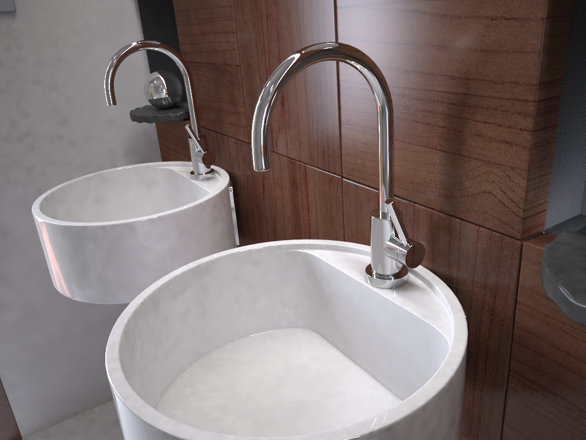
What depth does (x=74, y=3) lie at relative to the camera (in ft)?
4.45

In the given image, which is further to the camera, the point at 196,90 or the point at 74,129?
the point at 74,129

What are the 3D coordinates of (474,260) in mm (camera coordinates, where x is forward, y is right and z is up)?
(608, 217, -48)

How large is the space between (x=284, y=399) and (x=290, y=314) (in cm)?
17

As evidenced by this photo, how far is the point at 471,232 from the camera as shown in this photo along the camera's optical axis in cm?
60

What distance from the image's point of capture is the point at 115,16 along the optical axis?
142 cm

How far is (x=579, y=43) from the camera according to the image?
51cm

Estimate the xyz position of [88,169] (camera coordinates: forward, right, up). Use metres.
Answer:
(1.50, -0.60, 0.15)

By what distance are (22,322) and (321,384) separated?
1.18 metres

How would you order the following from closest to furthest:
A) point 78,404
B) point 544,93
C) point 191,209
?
point 544,93
point 191,209
point 78,404

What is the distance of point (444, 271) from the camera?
66cm

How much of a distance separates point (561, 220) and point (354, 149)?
0.96 feet

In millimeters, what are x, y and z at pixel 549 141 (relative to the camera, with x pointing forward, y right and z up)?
(520, 263, 80)

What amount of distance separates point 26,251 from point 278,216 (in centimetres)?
87

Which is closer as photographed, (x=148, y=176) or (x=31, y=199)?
(x=148, y=176)

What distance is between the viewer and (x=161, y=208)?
4.38 ft

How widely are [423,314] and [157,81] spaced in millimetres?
1013

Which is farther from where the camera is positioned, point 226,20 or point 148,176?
point 148,176

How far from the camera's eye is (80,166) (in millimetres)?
1483

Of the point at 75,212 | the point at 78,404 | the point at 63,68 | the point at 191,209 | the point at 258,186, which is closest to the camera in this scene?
the point at 191,209

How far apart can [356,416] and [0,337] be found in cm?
128

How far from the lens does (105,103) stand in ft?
4.83

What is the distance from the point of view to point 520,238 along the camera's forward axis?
0.54 metres
